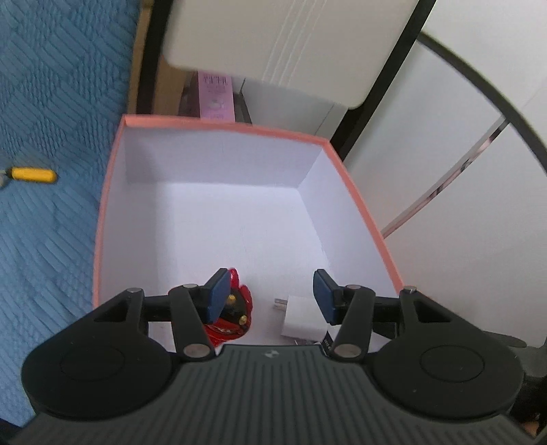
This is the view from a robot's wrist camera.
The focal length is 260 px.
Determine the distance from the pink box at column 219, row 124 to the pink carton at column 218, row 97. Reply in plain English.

Looks like 76.1 cm.

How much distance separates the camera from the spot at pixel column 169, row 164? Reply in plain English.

32.6 cm, roughly.

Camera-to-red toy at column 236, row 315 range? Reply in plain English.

About 21.1 cm.

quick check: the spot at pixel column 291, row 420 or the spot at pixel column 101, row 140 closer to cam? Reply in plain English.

Pretty sure it's the spot at pixel column 291, row 420.

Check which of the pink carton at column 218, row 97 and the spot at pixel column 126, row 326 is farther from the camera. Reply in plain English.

the pink carton at column 218, row 97

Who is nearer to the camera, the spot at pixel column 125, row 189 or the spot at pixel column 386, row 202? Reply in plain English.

The spot at pixel column 125, row 189 is nearer.

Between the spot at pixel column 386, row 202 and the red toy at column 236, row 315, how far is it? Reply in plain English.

Around 32.7 cm.

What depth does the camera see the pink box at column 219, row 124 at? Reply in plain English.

It's 31.0 cm away.

